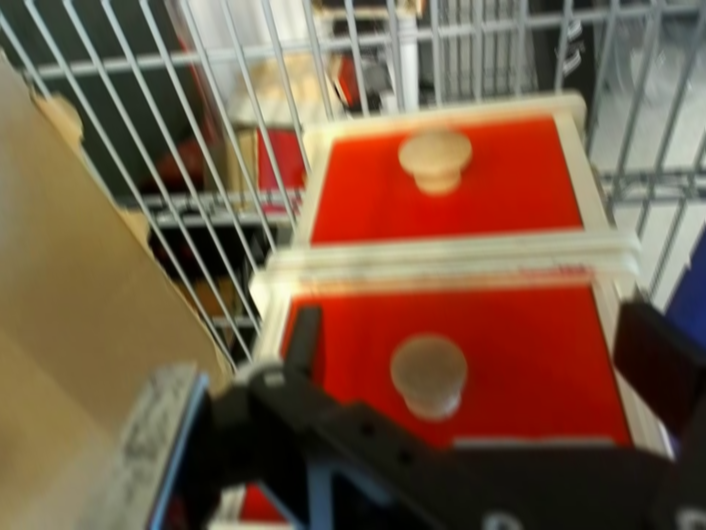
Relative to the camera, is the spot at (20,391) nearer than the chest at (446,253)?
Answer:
No.
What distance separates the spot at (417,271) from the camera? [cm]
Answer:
20.7 cm.
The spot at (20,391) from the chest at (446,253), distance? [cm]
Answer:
28.0 cm.
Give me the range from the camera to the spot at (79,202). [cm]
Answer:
34.5 cm.
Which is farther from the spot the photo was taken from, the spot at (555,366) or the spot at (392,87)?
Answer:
The spot at (392,87).
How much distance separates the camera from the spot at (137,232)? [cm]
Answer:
38.3 cm.
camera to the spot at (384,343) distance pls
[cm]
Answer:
19.9 cm.
